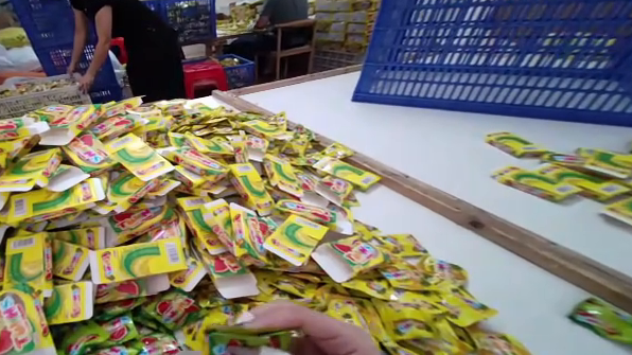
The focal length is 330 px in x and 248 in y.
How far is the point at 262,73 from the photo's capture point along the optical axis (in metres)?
3.240

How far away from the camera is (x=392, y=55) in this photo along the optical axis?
1.147 m

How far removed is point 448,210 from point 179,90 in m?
1.876

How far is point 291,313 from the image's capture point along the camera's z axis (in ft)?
0.761

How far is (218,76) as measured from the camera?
216.4 centimetres

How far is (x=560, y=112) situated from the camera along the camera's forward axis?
119.5 centimetres

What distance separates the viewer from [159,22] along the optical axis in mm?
1636

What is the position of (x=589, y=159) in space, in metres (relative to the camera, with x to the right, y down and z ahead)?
(0.481, -0.048, 0.906)

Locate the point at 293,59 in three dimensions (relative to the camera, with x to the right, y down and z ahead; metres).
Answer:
(-0.249, -1.624, 3.608)

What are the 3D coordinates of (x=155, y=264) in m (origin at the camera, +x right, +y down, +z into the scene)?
(-0.197, 0.151, 0.391)

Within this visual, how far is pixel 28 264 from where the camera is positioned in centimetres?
32.3

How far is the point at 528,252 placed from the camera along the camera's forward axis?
646 mm

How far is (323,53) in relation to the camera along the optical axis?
3491 millimetres
